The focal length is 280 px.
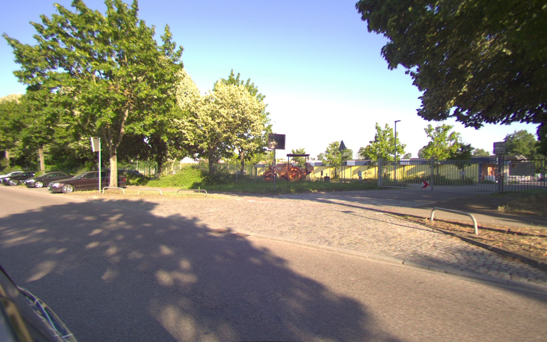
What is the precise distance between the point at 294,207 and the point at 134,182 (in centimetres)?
2216

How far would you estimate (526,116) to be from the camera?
15.6 m

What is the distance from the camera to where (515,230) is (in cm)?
652

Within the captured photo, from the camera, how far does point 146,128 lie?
18.7 meters

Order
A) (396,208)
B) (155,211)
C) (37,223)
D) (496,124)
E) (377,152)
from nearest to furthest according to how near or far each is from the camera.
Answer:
(37,223) → (396,208) → (155,211) → (496,124) → (377,152)

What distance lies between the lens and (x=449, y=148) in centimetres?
3167

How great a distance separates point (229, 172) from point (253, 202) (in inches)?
462

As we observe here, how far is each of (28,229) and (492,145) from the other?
21239 mm

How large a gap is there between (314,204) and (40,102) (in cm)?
1557

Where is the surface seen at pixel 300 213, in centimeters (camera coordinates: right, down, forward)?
(113, 150, 1014)

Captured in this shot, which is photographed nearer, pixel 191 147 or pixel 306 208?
pixel 306 208

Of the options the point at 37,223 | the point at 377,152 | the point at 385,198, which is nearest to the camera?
the point at 37,223

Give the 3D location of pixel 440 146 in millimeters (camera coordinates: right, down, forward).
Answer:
(19405, -2659, 32260)

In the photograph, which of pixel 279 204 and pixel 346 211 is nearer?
pixel 346 211

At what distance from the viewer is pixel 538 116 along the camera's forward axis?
14.9 metres

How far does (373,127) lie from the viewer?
42.0m

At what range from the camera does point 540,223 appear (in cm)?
768

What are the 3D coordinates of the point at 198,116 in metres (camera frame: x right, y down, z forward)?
(-6.10, -4.48, 24.40)

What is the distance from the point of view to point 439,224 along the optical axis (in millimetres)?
7296

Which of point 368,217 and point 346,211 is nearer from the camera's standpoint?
point 368,217

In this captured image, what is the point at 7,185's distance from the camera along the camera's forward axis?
30272mm

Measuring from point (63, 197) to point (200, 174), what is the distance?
9.19m

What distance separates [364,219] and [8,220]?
36.5 ft
